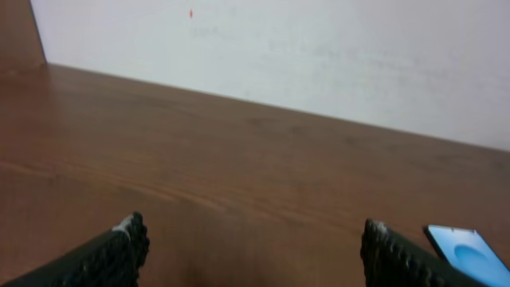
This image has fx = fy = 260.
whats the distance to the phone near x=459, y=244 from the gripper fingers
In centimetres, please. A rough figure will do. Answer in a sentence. Measured from the fingertips, the phone near x=459, y=244 is 35 cm away.
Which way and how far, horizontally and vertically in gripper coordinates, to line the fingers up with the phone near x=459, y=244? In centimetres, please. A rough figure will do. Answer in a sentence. To line the gripper up with the phone near x=459, y=244 in its own frame, it should move 25 cm right and 18 cm down.
